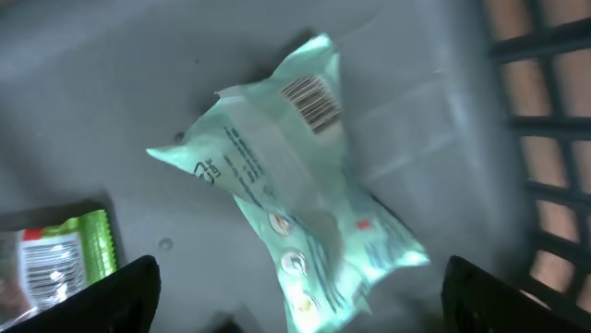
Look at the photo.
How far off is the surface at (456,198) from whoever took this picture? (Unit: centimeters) 15.7 cm.
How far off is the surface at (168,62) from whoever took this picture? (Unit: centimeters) 13.1 cm.
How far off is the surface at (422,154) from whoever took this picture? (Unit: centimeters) 15.1 cm.
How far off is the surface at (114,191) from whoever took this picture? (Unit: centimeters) 14.3 cm.
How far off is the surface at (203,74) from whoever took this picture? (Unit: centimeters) 13.3 cm.
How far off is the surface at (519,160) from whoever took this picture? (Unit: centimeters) 14.0 cm.
